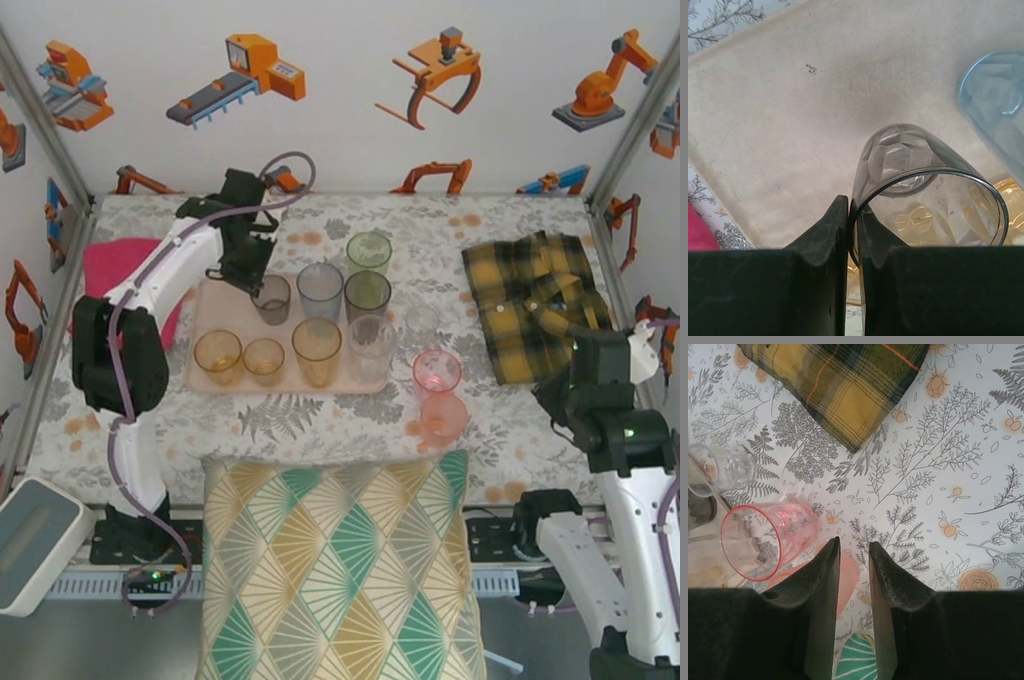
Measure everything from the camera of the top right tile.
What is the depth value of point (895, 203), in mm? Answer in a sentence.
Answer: Point (895, 203) sits 183 mm from the camera.
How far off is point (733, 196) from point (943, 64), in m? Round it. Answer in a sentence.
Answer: The Euclidean distance from point (943, 64) to point (733, 196) measures 0.22 m.
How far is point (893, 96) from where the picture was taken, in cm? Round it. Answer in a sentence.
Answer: Point (893, 96) lies at roughly 22 cm from the camera.
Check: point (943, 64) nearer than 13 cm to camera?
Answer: No.
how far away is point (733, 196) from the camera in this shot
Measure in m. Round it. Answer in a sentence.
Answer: Seen from the camera, point (733, 196) lies at a depth of 0.26 m.
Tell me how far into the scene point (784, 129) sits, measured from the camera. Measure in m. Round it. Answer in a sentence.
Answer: Measured from the camera, point (784, 129) is 0.23 m away.
